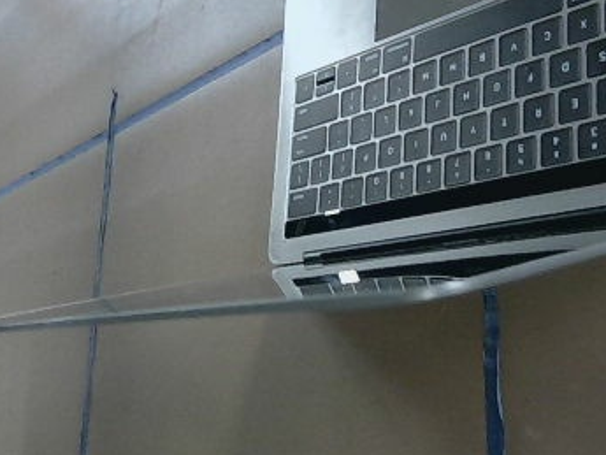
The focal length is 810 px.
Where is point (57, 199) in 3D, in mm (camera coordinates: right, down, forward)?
(-234, -27, 793)

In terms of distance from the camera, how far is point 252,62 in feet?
1.906

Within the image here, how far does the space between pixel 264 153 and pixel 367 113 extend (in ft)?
0.346

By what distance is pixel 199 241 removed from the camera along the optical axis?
1.929ft

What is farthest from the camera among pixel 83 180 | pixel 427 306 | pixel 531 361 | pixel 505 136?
pixel 83 180

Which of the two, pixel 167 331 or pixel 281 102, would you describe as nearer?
pixel 281 102

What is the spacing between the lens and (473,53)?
412 mm

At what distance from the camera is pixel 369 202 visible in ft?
1.475

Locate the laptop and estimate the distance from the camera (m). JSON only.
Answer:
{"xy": [533, 120], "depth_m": 0.375}

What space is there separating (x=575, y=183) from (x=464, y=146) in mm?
69

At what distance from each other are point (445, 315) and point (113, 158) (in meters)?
0.406

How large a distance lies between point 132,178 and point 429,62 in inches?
12.92

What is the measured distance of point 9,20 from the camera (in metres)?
0.998

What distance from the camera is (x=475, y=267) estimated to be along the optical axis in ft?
1.269

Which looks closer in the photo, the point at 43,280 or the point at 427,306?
the point at 427,306

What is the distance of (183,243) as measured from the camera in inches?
23.78

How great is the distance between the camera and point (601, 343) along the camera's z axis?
336 mm

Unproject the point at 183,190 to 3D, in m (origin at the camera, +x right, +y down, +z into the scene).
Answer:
(-0.089, -0.028, 0.618)
